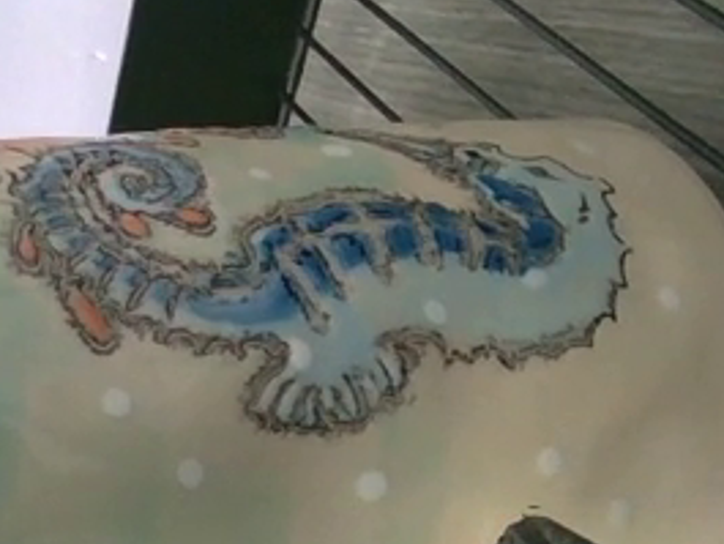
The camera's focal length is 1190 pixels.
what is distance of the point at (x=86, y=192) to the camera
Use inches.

Somewhere near 6.0 inches.

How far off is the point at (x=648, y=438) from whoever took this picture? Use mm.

Maybe 168 millimetres.

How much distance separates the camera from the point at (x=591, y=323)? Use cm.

Somewhere near 16.6 centimetres.

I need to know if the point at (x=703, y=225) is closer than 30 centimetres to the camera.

yep

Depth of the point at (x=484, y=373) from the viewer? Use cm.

Approximately 15.7 centimetres.

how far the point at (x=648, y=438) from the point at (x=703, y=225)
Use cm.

3.5 centimetres or so.

